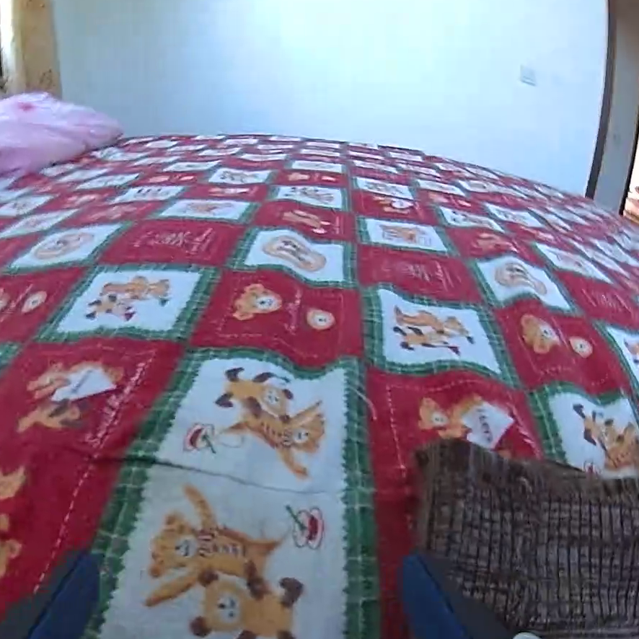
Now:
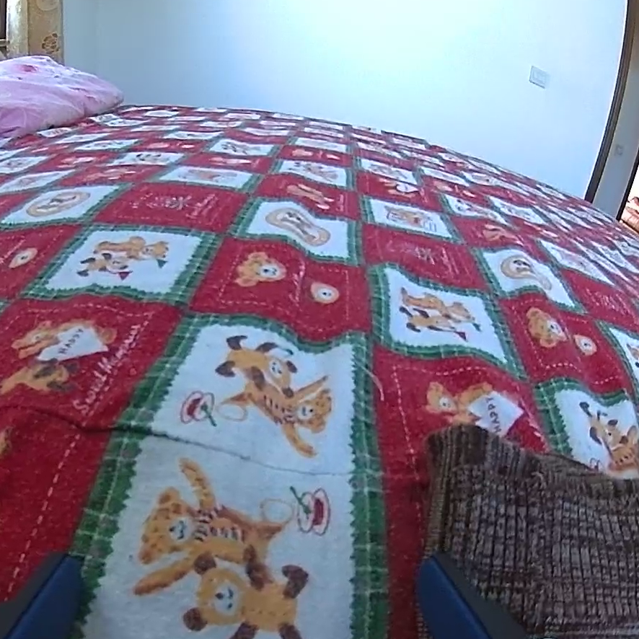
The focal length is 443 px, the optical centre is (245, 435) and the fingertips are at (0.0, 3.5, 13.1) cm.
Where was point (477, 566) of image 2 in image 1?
[461, 566]
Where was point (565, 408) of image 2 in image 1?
[558, 412]
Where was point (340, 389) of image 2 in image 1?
[332, 412]
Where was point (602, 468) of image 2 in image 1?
[597, 469]
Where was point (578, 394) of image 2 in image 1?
[572, 397]
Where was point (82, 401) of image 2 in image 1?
[93, 435]
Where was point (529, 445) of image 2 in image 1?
[518, 452]
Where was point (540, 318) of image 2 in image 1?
[534, 324]
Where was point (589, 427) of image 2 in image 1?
[583, 429]
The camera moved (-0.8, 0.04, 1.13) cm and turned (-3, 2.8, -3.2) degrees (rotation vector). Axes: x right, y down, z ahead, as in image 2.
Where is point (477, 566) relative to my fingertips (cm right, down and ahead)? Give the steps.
Match in image 1: (461, 566)
Lens distortion: too large to triangulate
Estimated depth ≈ 10.8 cm
Right of the camera ≈ 6.5 cm
Down from the camera ≈ 3.7 cm
From the fingertips = (right, down, depth) - fingertips = (6.5, 3.7, 10.8) - (0.0, 3.5, 13.1) = (6.5, 0.2, -2.3) cm
Between the fingers? no
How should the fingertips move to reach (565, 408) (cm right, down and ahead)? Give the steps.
Match in image 1: (558, 412)
Lens distortion: too large to triangulate
Estimated depth ≈ 16.1 cm
Right of the camera ≈ 14.4 cm
Down from the camera ≈ -1.2 cm
From the fingertips = (right, down, depth) - fingertips = (14.4, -1.2, 16.1) - (0.0, 3.5, 13.1) = (14.4, -4.7, 3.0) cm
Between the fingers? no
